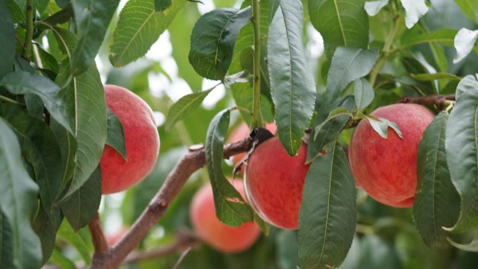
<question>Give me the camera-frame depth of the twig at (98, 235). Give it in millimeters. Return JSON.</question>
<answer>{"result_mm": 813}</answer>
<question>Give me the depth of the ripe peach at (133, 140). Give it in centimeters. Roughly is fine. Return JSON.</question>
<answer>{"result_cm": 79}</answer>
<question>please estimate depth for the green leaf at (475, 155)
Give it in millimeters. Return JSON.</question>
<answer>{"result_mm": 705}</answer>
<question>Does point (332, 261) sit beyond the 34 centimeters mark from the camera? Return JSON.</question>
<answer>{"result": true}</answer>
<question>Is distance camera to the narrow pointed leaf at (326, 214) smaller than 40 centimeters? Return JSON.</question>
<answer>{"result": false}</answer>
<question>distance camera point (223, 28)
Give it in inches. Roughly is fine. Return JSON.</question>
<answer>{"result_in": 30}</answer>
